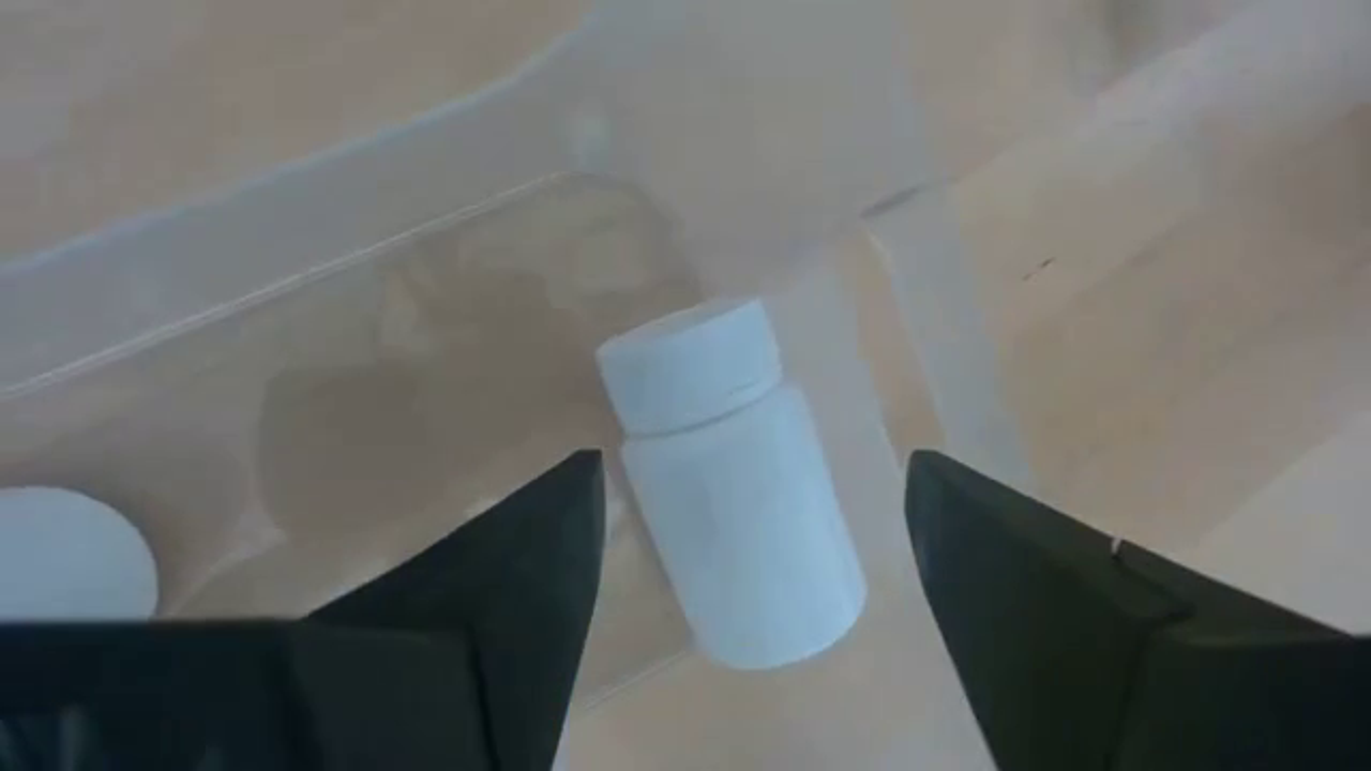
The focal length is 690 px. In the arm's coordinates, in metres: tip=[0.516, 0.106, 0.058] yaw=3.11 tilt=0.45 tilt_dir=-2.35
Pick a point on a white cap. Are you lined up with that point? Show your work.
White cap: at (692, 371)
Where the gripper would land: (720, 481)
Error right in the image ~ -0.006 m
Error up in the image ~ 0.020 m
Image right, in the arm's axes = (cos(yaw), sin(yaw)) = (cos(3.11), sin(3.11)) = (-1.000, 0.032)
Image up, in the arm's axes = (-sin(yaw), cos(yaw)) = (-0.032, -1.000)
Move = error right * image right + error up * image up = -0.006 * (-1.000, 0.032) + 0.020 * (-0.032, -1.000) = (0.005, -0.020) m
New position = tip + move = (0.516, 0.106) + (0.005, -0.020) = (0.521, 0.086) m
Distance to move = sqrt(0.005**2 + (-0.020)**2) = 0.021 m
Lined up (within 0.02 m)? 0.021 >= 0.02, so no
